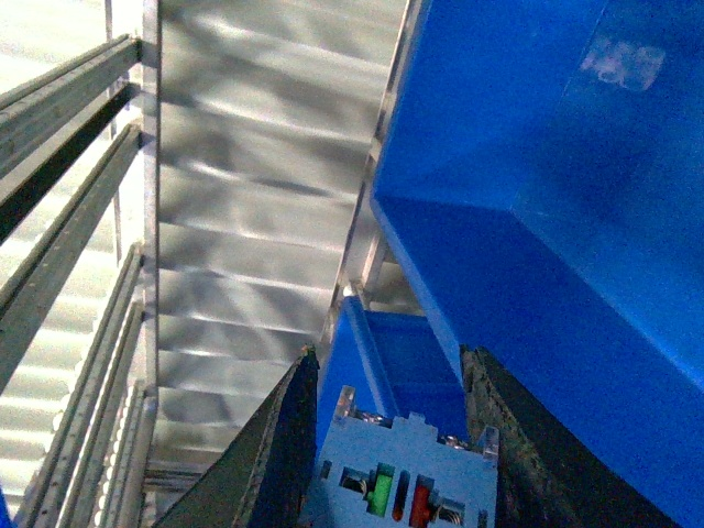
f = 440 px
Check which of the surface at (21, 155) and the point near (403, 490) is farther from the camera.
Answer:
surface at (21, 155)
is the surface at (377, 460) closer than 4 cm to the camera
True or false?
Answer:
False.
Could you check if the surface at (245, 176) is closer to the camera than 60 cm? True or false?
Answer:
False.
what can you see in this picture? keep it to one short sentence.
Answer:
a black gripper at a blue-grey object with green and red parts, some blue bins, and a ridged metal wall with metal rails.
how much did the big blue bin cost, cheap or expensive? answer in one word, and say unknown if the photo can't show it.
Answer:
unknown
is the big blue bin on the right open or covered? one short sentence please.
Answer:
it's open, you can see right inside it.
